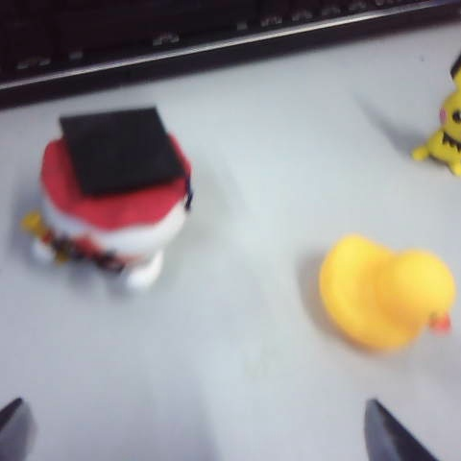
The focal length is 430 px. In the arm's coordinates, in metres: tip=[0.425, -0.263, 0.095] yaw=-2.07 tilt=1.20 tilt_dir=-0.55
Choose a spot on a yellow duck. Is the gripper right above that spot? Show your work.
Yellow duck: at (381, 295)
Going straight down, the gripper lands: below the picture
Error right in the picture ≈ 0.069 m
Error up in the picture ≈ 0.057 m
Picture right, in the arm's axes = (cos(yaw), sin(yaw)) = (cos(-2.07), sin(-2.07)) = (-0.479, -0.878)
Picture up, in the arm's axes = (-sin(yaw), cos(yaw)) = (0.878, -0.479)
Move = error right × picture right + error up × picture up = 0.069 × (-0.479, -0.878) + 0.057 × (0.878, -0.479) = (0.017, -0.088) m
Target = tip + move = (0.425, -0.263) + (0.017, -0.088) = (0.442, -0.351) m
Distance to move = √(0.017² + (-0.088)²) = 0.090 m
Lined up (within 0.02 m)? 0.090 ≥ 0.02, so no
